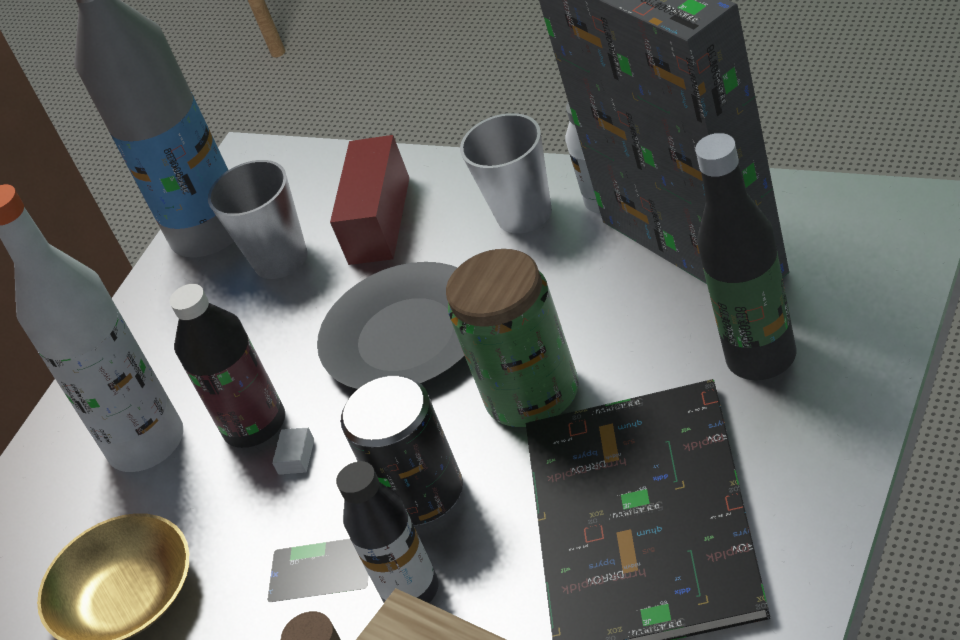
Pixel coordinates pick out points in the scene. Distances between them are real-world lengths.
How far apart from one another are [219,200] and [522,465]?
43.6 cm

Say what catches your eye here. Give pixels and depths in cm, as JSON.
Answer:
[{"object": "bottle", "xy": [225, 369], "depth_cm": 147.6}, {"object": "block", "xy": [370, 200], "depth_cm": 165.0}]

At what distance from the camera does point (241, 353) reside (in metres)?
1.481

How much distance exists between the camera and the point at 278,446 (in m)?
1.508

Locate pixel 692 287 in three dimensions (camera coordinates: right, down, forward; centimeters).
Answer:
(18.9, -2.9, 153.6)

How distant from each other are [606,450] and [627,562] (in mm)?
116

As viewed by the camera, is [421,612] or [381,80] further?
[381,80]

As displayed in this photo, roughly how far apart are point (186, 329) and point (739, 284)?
464 mm

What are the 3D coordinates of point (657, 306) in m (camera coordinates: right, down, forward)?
(0.157, -0.012, 1.531)

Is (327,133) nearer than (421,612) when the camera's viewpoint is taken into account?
No

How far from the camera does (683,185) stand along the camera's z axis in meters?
1.452

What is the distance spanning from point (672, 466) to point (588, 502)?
73mm

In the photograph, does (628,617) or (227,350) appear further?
(227,350)

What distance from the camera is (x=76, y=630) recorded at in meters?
1.429

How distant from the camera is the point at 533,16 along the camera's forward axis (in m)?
3.065

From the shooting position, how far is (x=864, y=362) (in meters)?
1.422

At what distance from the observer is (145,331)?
5.550 ft

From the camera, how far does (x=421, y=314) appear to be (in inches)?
62.92
